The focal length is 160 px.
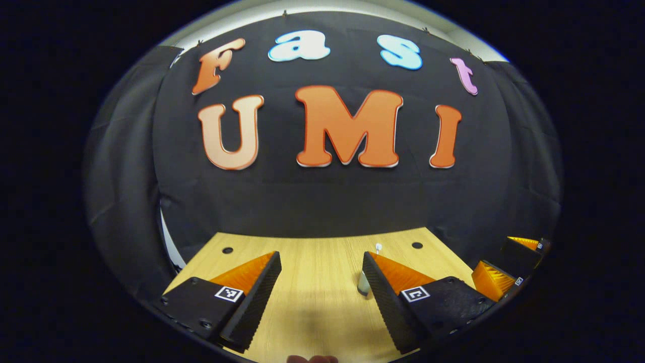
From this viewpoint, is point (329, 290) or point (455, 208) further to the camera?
point (455, 208)

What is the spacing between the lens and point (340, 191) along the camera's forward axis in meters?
0.381

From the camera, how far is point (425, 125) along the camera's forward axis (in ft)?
1.010

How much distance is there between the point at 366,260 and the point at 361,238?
36.4 centimetres

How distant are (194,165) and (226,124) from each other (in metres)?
0.171

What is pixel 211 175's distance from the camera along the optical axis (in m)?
0.363

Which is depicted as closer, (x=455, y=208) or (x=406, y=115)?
(x=406, y=115)

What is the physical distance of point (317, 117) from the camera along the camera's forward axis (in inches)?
12.15

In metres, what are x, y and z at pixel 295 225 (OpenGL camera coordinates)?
(-0.075, -0.126, -0.427)

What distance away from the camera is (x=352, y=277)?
1.141 feet

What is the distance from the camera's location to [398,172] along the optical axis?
35.9 cm

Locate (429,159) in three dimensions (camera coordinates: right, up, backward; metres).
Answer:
(0.276, 0.077, -0.346)

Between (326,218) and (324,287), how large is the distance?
203 millimetres

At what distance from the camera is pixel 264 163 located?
0.353 meters

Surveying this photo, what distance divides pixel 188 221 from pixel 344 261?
1.875 ft

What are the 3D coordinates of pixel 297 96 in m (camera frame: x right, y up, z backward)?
(-0.053, 0.213, -0.288)

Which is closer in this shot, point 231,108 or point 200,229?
point 231,108

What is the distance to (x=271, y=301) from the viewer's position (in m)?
0.241

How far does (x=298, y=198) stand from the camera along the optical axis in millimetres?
392

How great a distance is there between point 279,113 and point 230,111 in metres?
0.127

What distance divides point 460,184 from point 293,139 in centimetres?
51.6
